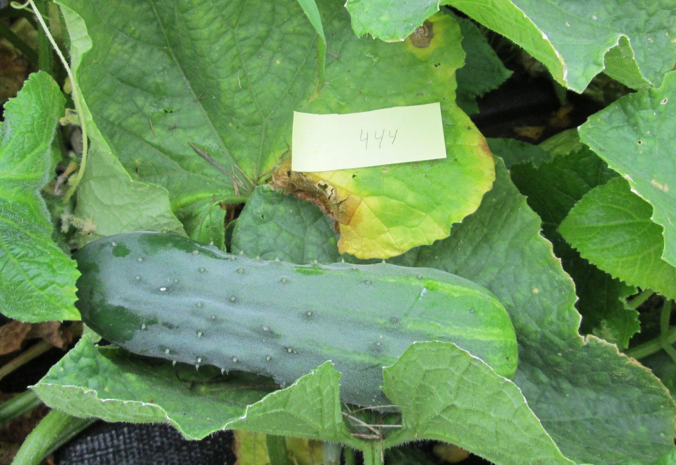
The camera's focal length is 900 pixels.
(1) Quick question, how long is the cucumber located at 281,310? (Unit: cm) Digits only.
Solution: 19.6
(2) Am I right that the cucumber located at 281,310 is wider than 2.8 cm? True or false?
Solution: True
(3) I want to know how far the cucumber located at 281,310 is from the camera. (Unit: cm) Digits only.
Solution: 40.1
(4) What's the real length of the yellow paper label located at 367,137, longest dimension? (Unit: cm) Digits only.
Solution: 7.7
